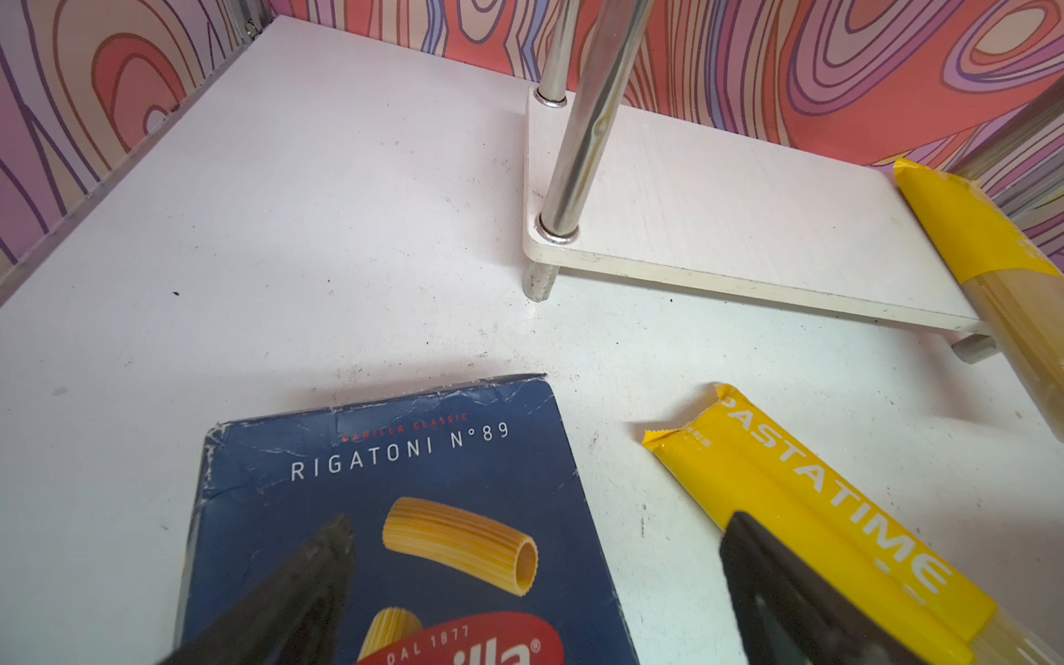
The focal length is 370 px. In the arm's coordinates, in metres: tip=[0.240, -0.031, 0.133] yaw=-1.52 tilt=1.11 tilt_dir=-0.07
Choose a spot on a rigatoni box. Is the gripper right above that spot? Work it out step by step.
Rigatoni box: pixel (482, 583)
Going straight down, the gripper lands at: (493, 566)
Gap right in the image ~ -0.004 m
Gap up in the image ~ -0.005 m
Image right, in the arm's axes = (cos(yaw), sin(yaw)) = (cos(-1.52), sin(-1.52)) = (0.051, -0.999)
Image up, in the arm's axes = (-sin(yaw), cos(yaw)) = (0.999, 0.051)
Move = gap right * image right + gap up * image up = -0.004 * (0.051, -0.999) + (-0.005) * (0.999, 0.051) = (-0.005, 0.004) m
Target = tip + move = (0.240, -0.031) + (-0.005, 0.004) = (0.235, -0.027) m
Length of the move = sqrt((-0.005)**2 + 0.004**2) = 0.006 m
Lined up (within 0.02 m)? 0.006 < 0.02, so yes
